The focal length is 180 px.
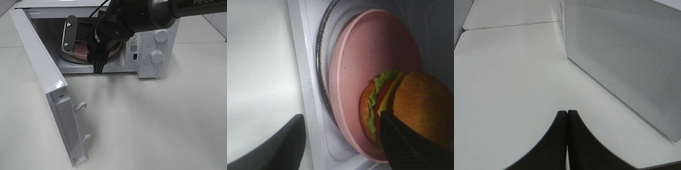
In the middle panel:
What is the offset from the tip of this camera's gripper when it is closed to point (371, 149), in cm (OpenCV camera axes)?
(3.6, 5.5, 12.1)

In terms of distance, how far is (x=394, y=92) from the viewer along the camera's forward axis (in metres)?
0.232

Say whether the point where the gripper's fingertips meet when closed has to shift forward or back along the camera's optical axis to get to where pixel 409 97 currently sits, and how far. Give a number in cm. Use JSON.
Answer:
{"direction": "forward", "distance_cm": 8.9}

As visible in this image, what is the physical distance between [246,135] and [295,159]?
0.125 metres

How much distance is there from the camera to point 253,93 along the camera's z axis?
0.200 metres

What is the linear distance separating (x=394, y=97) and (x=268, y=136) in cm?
15.7

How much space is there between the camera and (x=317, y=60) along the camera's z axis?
0.714 ft

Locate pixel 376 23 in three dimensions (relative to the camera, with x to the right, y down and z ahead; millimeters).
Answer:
(55, -86, 278)

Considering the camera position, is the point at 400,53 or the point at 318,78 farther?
the point at 400,53

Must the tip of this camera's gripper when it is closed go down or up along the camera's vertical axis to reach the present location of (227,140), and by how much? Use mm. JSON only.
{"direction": "down", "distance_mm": 24}

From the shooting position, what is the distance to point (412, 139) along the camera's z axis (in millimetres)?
82

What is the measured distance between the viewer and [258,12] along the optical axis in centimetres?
21.0

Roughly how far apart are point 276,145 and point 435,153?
6.6cm

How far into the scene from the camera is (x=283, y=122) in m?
0.221

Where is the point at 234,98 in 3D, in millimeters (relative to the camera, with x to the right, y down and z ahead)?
(-112, 21, 188)

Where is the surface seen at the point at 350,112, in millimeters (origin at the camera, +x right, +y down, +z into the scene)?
(13, 46, 240)

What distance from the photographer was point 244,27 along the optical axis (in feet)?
0.650

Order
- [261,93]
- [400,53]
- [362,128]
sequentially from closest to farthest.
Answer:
[261,93] < [362,128] < [400,53]

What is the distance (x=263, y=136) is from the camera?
8.08 inches

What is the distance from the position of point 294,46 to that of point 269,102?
81mm

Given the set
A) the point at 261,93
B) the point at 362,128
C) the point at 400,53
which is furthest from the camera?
the point at 400,53

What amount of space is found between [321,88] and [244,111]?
8.8 centimetres

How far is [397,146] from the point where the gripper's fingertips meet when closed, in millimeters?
32

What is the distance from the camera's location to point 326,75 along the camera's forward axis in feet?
0.731

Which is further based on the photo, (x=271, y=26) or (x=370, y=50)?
(x=370, y=50)

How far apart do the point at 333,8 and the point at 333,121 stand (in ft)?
0.509

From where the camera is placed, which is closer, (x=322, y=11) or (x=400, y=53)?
(x=322, y=11)
